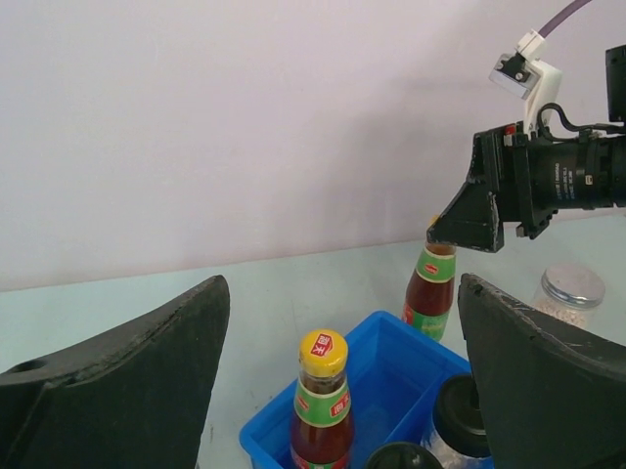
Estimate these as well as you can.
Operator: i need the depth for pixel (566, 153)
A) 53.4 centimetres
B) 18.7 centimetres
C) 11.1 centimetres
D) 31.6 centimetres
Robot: D) 31.6 centimetres
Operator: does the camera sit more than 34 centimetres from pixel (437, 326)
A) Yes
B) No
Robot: A) Yes
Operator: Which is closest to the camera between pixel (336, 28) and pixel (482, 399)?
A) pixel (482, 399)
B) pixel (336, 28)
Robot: A) pixel (482, 399)
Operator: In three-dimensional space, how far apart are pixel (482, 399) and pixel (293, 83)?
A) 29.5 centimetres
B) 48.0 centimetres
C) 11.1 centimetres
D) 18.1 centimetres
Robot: B) 48.0 centimetres
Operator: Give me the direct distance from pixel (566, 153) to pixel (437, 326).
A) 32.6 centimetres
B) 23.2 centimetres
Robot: B) 23.2 centimetres
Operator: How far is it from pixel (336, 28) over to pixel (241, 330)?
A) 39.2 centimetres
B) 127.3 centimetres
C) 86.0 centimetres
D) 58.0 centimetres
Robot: A) 39.2 centimetres
